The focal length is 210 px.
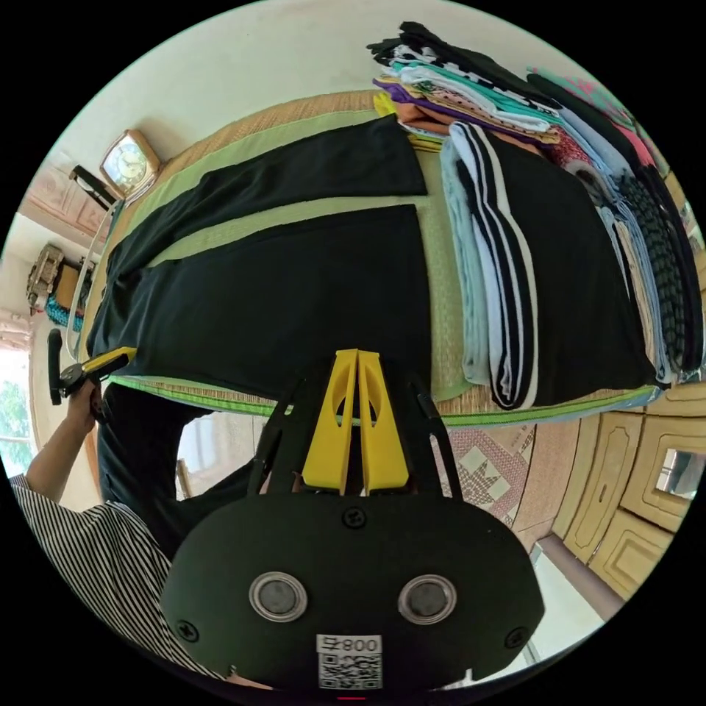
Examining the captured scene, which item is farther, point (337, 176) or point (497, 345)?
point (337, 176)

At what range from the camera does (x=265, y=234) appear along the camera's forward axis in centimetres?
26.1

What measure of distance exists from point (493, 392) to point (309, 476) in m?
0.17

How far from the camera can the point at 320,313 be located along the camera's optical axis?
0.23m

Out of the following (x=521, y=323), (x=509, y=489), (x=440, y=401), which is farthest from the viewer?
(x=509, y=489)

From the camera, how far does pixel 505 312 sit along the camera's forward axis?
140 millimetres

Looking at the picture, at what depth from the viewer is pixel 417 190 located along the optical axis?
23.6 centimetres

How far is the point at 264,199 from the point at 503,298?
387mm

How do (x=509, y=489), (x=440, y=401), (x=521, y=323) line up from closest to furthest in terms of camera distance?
(x=521, y=323) → (x=440, y=401) → (x=509, y=489)

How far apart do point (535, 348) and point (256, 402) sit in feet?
0.96

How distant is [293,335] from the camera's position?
0.23 meters

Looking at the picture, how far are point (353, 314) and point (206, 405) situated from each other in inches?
9.67

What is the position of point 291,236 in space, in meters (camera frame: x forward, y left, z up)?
(0.252, 0.092, 0.174)

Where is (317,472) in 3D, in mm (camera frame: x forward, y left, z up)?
(61, 13, -37)

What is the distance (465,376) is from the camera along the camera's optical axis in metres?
0.20

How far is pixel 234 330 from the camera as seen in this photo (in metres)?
0.24

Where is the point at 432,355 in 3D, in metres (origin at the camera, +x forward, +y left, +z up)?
(0.215, -0.081, 0.005)

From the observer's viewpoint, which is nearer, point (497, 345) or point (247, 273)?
point (497, 345)

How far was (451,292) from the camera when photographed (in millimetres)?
221

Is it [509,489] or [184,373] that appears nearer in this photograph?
[184,373]

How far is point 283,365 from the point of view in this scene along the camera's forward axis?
22.6cm

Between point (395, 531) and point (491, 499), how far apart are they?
99.3 centimetres

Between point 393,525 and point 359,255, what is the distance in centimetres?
25.4
